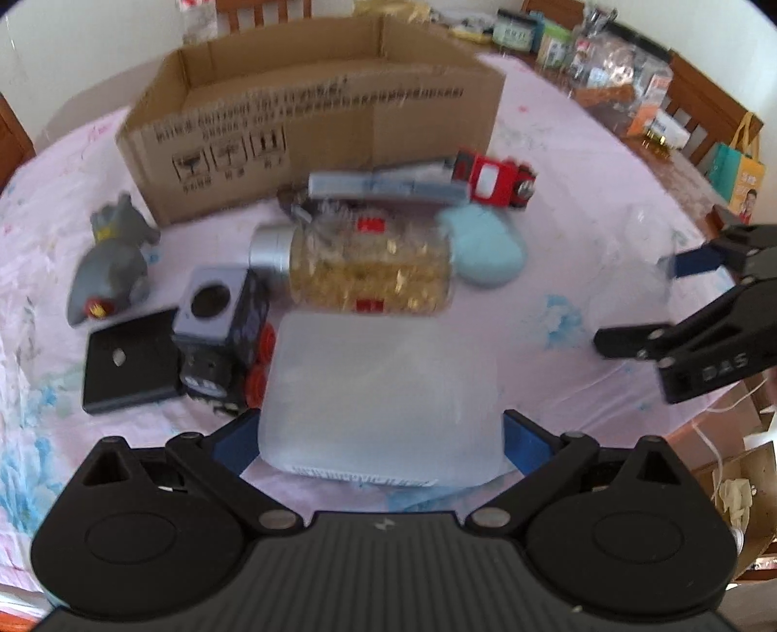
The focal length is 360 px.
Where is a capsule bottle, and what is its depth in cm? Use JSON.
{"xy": [362, 268], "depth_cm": 15.4}
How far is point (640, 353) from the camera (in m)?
0.14
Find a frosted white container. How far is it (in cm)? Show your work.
Location: (381, 389)
Edges: (265, 394), (500, 404)
Span in the image = √((500 - 265)² + (404 - 394)²) = 235 px
True span ≈ 8.5 cm
Depth = focal length × true span / span in the image = 360 × 8.5 / 235 = 13.0 cm
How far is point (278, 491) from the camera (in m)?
0.14
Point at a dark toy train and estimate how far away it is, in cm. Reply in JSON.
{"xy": [221, 335], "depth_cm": 12.1}
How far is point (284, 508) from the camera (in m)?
0.06
